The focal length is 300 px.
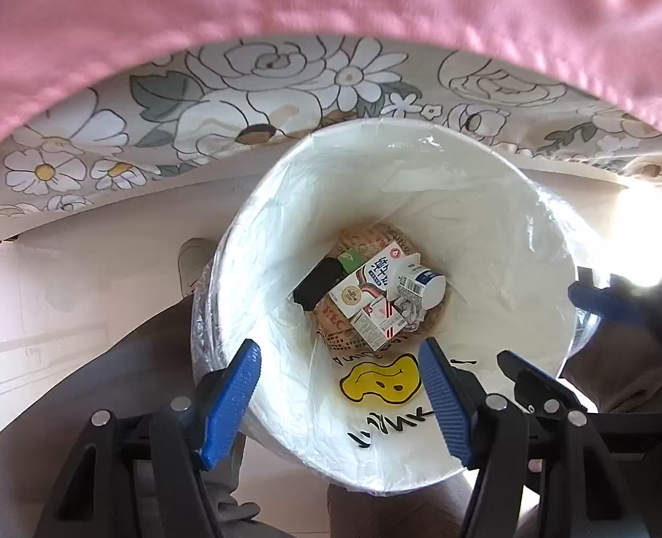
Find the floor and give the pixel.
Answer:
[72, 278]

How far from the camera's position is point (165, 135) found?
0.405ft

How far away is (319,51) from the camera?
0.098m

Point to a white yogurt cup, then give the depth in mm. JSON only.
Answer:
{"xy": [424, 283], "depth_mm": 358}

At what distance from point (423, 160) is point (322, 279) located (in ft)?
0.790

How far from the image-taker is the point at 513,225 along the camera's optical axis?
0.598 feet

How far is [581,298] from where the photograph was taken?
5.26 inches

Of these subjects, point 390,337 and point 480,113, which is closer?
point 480,113

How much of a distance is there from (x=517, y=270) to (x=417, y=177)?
0.105 metres

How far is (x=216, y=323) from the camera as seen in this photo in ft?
0.516

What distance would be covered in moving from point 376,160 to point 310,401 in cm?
19.4

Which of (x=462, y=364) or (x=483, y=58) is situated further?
(x=462, y=364)

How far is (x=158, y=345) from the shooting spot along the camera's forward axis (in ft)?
0.659

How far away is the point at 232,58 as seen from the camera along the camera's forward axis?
92mm

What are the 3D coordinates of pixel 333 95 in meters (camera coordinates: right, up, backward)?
(0.000, 0.096, -0.145)

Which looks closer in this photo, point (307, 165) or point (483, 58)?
point (483, 58)

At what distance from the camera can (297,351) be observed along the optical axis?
273mm

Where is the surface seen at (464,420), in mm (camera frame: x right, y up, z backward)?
(35, -40, -65)

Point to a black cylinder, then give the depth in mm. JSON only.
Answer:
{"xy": [317, 283], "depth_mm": 395}

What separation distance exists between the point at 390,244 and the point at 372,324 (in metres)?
0.114

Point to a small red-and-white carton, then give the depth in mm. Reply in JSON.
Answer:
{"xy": [380, 326], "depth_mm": 382}

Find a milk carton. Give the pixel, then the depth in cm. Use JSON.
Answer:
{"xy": [368, 283], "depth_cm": 40.8}

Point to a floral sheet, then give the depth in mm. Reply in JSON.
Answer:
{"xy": [252, 94], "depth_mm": 126}
